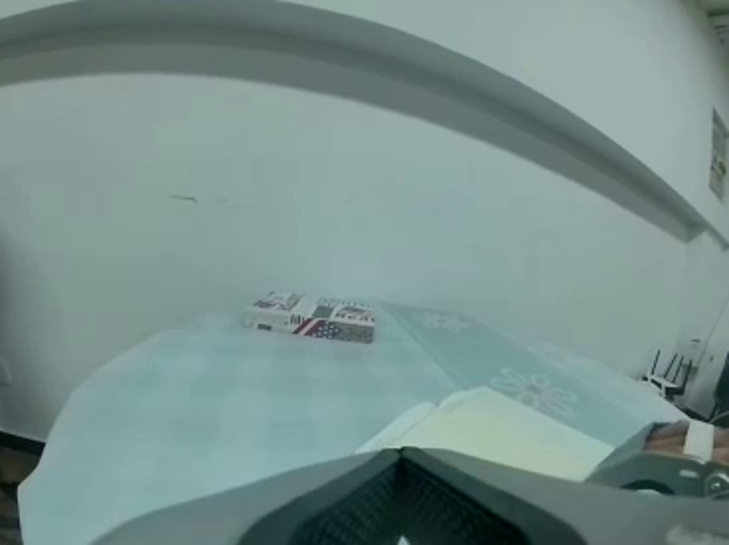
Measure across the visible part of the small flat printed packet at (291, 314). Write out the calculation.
Physical span ≈ 25.4 cm
Endpoints: (246, 310), (374, 324)
Span in pixels = √((374 − 246)² + (324 − 310)²) = 129 px
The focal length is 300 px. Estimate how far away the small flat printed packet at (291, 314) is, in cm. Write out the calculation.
Distance = focal length × physical span / span in pixels = 300 × 25.4 / 129 = 59.1 cm
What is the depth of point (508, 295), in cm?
107.8
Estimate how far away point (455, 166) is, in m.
0.884
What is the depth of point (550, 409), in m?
0.423
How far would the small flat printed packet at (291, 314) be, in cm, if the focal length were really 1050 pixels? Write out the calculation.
Distance = focal length × physical span / span in pixels = 1050 × 25.4 / 129 = 206.7 cm
